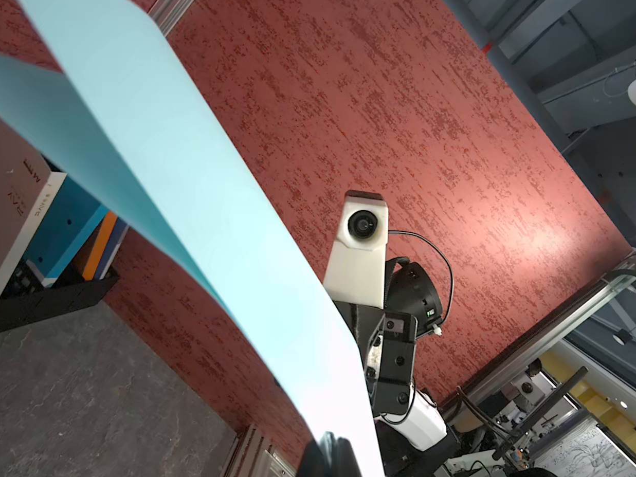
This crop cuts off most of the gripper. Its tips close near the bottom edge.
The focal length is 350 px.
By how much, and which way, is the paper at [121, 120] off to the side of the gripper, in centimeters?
3.6 cm left
